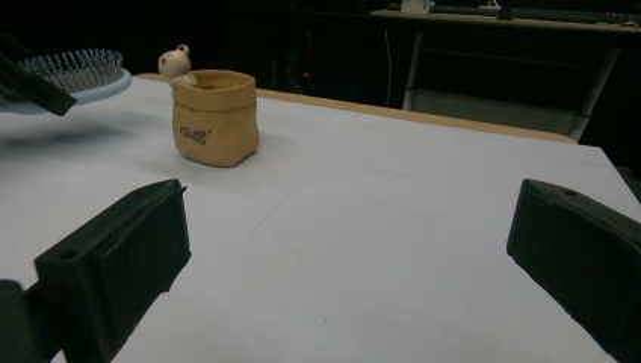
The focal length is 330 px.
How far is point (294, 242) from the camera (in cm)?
22.9
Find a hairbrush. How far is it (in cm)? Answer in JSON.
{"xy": [71, 76], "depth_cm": 34.7}
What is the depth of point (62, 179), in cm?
29.5
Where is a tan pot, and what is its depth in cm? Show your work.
Position in the image: (215, 117)
Endpoints: (172, 120), (255, 117)
Apparent size = √((255 - 172)² + (120 - 117)²) = 83 px
Real size ≈ 7.8 cm
Depth = focal length · real size / apparent size = 330 · 7.8 / 83 = 31.0 cm
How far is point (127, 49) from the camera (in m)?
1.403
